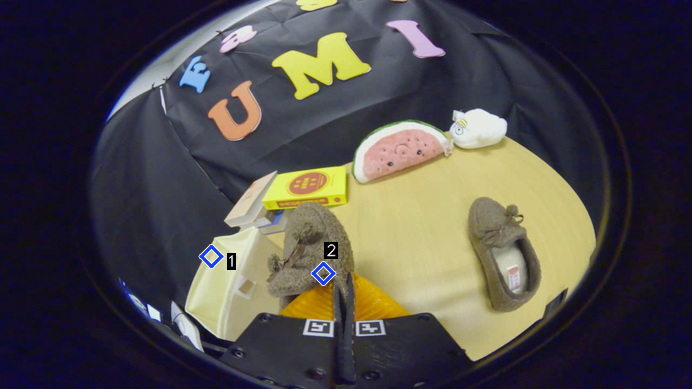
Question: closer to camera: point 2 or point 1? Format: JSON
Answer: {"result": "point 2"}

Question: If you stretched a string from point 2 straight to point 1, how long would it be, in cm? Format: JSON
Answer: {"result_cm": 37.4}

